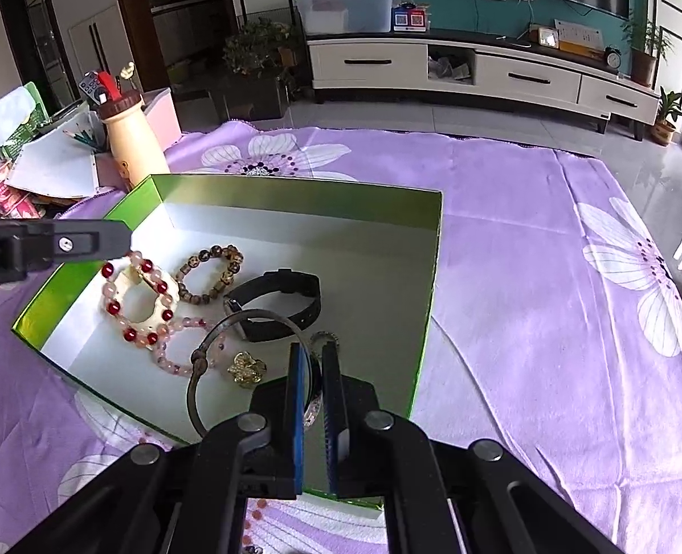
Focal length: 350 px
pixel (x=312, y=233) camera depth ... 299 millimetres
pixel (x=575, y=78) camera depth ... 1281 millimetres
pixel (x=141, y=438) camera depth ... 196 millimetres
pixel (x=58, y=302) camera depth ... 217 millimetres
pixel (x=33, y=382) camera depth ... 218 millimetres
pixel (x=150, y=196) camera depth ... 305 millimetres
